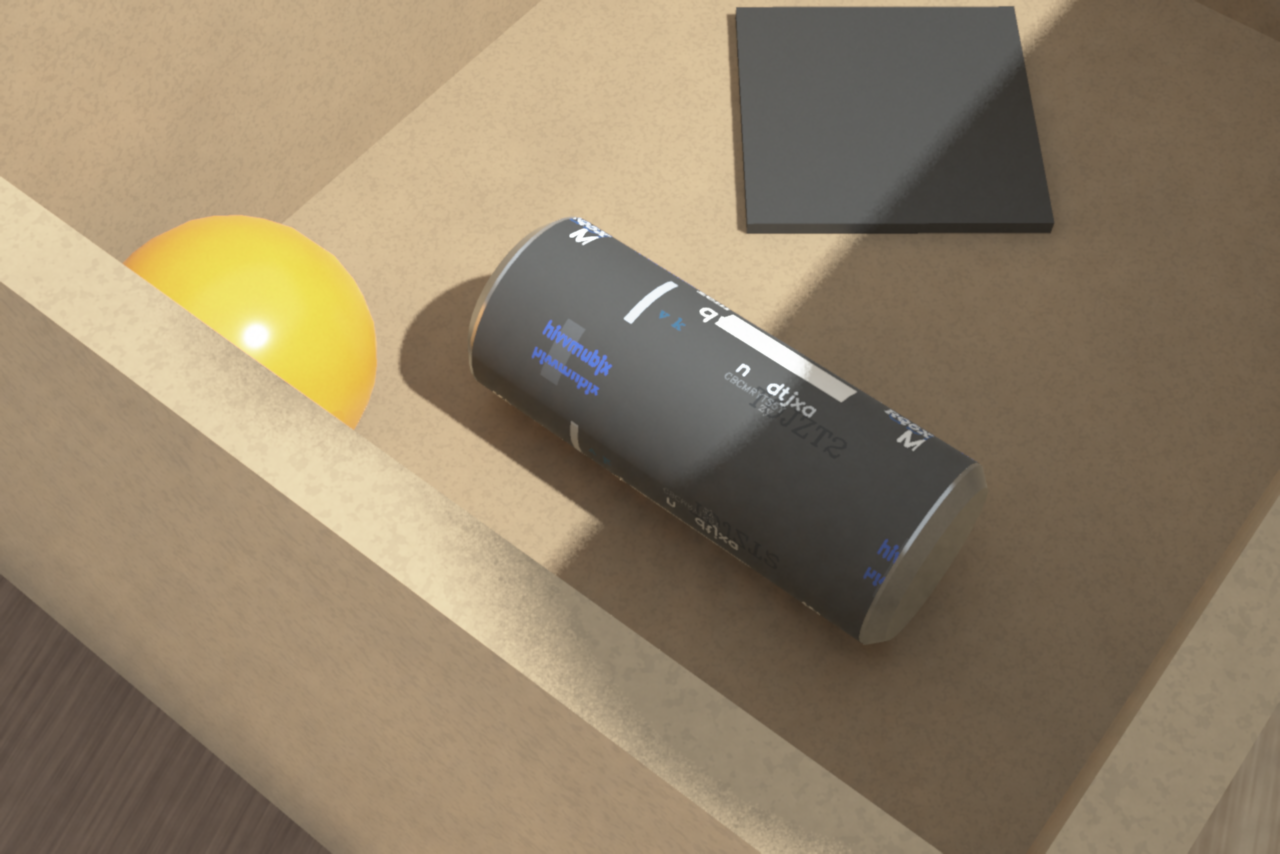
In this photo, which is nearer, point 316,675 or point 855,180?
point 316,675

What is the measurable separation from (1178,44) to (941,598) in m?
0.225

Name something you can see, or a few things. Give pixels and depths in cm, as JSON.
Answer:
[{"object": "can", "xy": [725, 426], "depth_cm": 38.3}]

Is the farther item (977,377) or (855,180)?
(855,180)

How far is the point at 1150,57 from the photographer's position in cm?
51.9

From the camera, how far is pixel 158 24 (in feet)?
1.290

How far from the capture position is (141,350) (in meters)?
0.192

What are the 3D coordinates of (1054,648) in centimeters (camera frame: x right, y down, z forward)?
(10.7, 5.7, 40.7)

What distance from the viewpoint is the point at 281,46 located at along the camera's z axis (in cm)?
43.6

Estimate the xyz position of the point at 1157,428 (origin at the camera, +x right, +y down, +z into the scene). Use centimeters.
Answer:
(14.5, 0.0, 44.2)

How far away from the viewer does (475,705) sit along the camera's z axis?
0.192 metres

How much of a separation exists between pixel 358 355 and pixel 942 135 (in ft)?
0.670

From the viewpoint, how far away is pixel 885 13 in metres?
0.522

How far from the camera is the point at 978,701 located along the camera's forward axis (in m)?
0.399

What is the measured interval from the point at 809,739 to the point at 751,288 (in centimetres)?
14.1

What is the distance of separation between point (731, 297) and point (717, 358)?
79mm

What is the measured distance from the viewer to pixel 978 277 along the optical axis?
470 millimetres

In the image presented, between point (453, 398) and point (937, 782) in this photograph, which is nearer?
point (937, 782)
